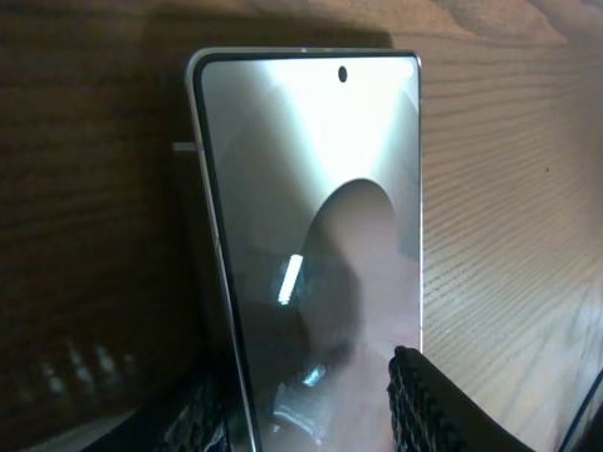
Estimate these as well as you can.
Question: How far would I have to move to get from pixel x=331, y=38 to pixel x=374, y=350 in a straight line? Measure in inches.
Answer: about 3.4 in

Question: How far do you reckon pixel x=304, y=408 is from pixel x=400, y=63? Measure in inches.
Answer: about 3.5 in

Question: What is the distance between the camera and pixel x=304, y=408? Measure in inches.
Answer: about 3.9 in

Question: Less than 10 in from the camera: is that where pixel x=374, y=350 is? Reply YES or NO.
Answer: YES

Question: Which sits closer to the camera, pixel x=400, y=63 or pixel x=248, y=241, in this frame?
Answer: pixel x=248, y=241

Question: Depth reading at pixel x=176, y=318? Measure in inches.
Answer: about 3.4 in

